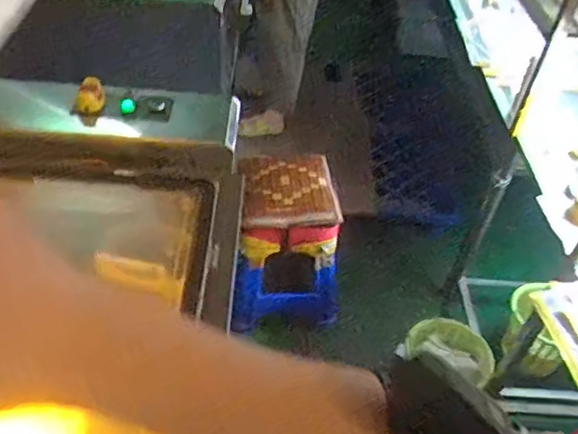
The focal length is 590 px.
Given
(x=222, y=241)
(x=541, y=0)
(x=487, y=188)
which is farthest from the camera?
(x=487, y=188)

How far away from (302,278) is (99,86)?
1021mm

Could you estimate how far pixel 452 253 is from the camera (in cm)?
211.4

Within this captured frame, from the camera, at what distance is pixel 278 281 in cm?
191.6

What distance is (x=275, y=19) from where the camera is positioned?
2.323 meters

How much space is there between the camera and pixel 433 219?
223.4 cm

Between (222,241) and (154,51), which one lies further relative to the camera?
(154,51)

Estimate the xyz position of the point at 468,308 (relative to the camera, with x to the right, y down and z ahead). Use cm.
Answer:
(67.1, 33.9, 219.2)

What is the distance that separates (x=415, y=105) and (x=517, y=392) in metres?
1.399

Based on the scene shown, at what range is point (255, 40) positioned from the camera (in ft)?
8.198

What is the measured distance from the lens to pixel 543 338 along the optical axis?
1.770 metres

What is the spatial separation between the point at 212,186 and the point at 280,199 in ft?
2.450

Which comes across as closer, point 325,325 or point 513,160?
point 513,160

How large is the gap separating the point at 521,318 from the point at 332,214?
751 millimetres

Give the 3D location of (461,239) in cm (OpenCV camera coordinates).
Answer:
(59.1, 7.5, 201.4)

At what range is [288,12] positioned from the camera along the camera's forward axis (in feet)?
7.349

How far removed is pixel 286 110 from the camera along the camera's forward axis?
2.576m

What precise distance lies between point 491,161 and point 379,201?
0.968m

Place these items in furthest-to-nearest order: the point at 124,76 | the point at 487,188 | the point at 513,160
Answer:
the point at 124,76
the point at 487,188
the point at 513,160

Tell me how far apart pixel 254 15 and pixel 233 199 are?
5.287 feet

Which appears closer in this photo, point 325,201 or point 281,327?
point 325,201

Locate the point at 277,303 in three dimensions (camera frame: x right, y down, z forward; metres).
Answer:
(-0.037, 0.283, 1.931)

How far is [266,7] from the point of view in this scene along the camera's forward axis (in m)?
2.308
